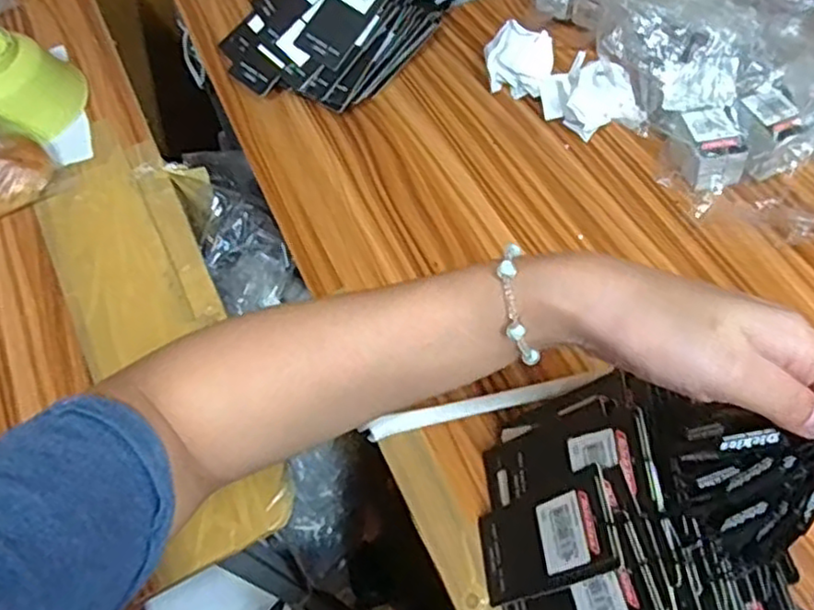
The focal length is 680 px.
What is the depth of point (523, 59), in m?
0.59
